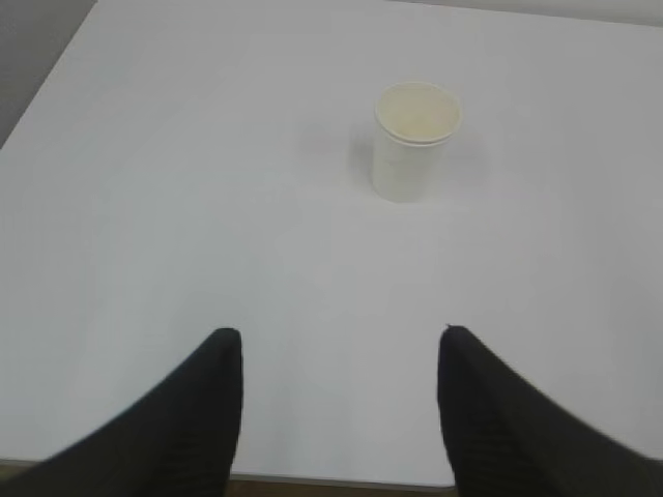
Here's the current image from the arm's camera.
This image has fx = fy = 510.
which one is more distant the spot at 382,466 or the spot at 293,287
Answer in a sentence.
The spot at 293,287 is further.
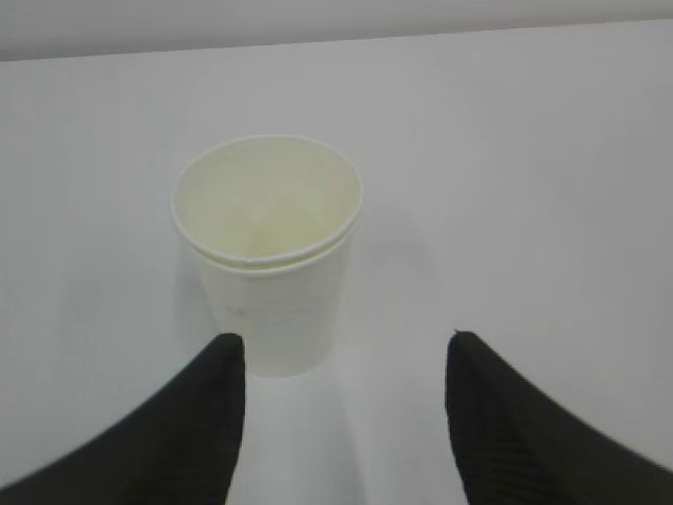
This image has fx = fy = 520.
which one is more distant the spot at 44,399 or the spot at 653,179
Answer in a sentence.
The spot at 653,179 is further.
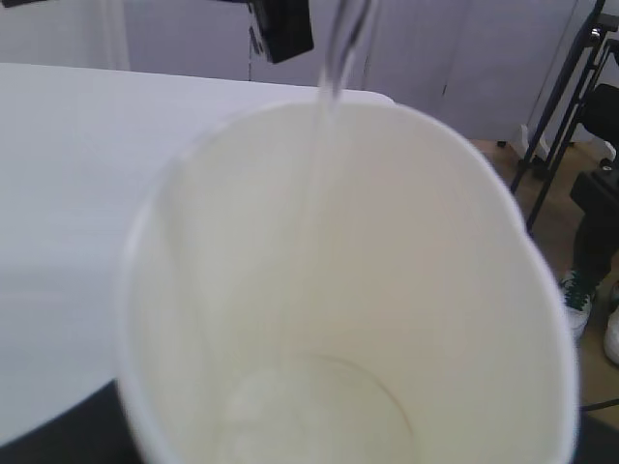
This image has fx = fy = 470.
which one is more distant the spot at 85,142 or the spot at 550,204
Answer in a sentence.
The spot at 550,204 is further.
